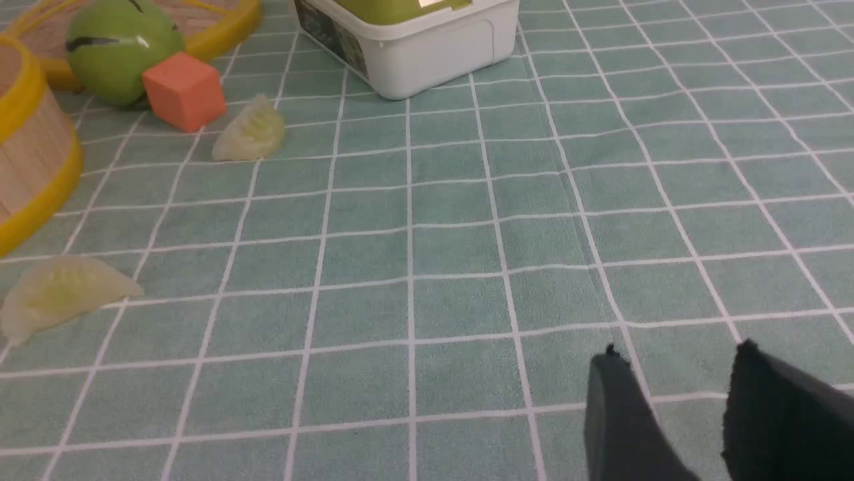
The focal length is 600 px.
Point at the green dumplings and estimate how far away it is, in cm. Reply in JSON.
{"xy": [61, 294], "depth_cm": 29.0}
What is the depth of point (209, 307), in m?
0.297
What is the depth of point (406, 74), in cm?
41.8
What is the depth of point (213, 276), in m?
0.313
